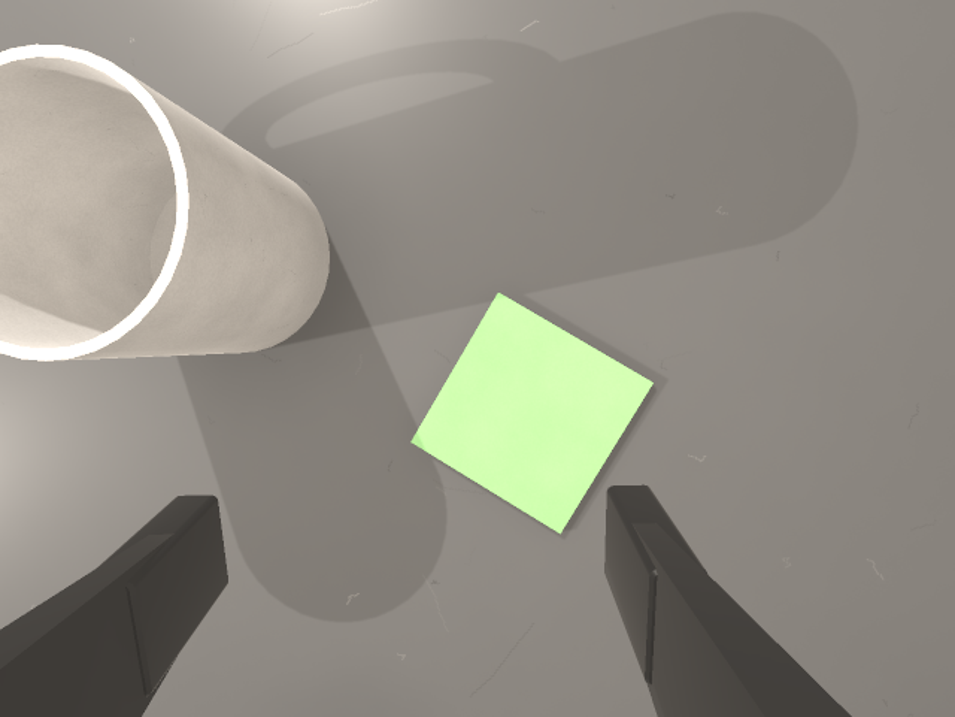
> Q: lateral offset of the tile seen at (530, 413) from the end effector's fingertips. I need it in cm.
About 3.3 cm to the right, I think.
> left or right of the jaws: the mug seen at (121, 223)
Left, judging by the image.
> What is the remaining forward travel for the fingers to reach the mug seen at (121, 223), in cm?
12.3 cm in the pointing direction.
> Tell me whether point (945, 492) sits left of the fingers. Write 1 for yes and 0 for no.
0
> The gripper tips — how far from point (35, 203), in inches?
Around 6.5 in, I'd say.
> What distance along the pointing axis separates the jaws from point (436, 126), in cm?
14.0 cm along the approach axis.
